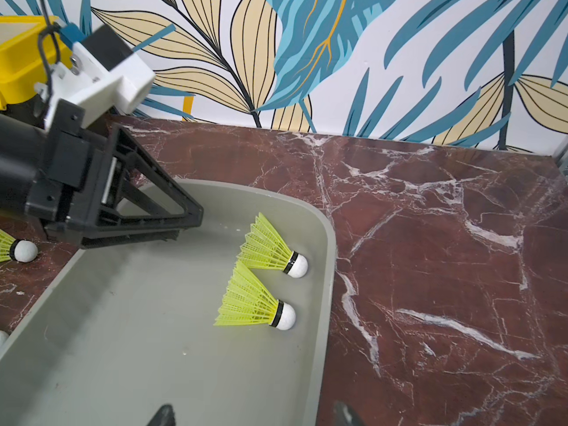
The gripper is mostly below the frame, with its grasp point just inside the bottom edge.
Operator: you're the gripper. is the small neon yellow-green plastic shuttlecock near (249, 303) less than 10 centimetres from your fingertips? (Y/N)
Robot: N.
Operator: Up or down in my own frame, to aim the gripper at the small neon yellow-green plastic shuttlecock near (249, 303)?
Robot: Down.
